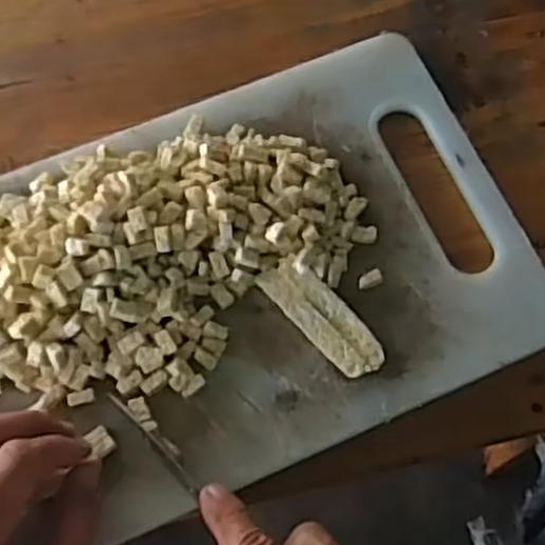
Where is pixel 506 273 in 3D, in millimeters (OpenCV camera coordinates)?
(147, 0, 474)

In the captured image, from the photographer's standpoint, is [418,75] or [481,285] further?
[418,75]

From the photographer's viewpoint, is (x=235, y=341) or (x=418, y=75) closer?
(x=235, y=341)

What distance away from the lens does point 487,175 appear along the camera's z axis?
49.8 cm

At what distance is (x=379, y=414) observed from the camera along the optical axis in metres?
0.456

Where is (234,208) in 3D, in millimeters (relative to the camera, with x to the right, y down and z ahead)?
(-23, -40, 476)

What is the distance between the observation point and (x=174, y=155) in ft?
1.640

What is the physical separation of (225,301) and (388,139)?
0.160 metres

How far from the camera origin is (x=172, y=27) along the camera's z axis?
1.894 feet

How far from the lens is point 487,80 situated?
0.539 meters

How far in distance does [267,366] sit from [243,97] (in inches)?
7.51

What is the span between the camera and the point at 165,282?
1.562 ft

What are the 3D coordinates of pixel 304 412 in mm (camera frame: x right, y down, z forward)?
(19, 82, 459)

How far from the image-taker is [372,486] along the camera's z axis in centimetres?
104.1

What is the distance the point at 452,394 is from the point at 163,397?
172mm

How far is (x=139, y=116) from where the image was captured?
0.553m

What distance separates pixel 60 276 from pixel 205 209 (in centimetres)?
9.3

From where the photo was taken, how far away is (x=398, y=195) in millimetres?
502

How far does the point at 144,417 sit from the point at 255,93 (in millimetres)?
231

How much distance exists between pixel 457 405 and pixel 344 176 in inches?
6.50

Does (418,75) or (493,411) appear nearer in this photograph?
(493,411)
